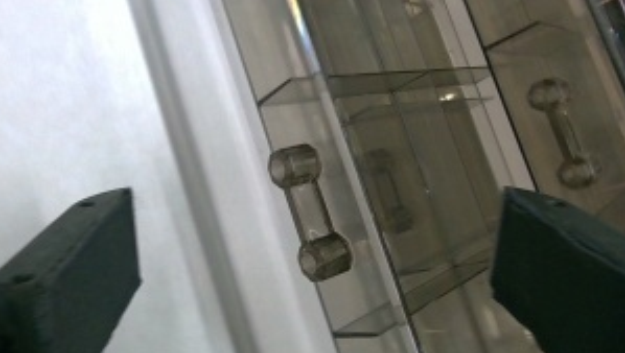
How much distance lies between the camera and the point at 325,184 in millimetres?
119

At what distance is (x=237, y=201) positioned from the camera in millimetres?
162

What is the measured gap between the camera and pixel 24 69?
0.407 feet

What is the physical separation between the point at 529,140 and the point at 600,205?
1.11 inches

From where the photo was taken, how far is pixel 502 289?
9.7 cm

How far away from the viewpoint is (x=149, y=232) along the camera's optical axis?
0.445ft

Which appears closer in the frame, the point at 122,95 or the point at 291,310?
the point at 122,95

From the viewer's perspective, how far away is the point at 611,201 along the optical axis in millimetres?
145

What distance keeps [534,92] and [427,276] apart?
0.270 ft

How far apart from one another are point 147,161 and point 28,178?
35mm

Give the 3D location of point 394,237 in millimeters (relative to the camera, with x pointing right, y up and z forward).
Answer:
(33, -25, 192)

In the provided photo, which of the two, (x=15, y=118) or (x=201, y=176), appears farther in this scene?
(x=201, y=176)

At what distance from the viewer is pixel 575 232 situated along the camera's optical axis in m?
0.08

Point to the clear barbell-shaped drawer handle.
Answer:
(310,212)

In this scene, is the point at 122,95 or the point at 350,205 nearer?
the point at 350,205

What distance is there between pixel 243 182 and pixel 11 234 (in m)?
0.08

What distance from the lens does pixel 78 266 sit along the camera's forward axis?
67mm

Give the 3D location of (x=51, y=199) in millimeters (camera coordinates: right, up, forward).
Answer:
(-72, -6, 119)
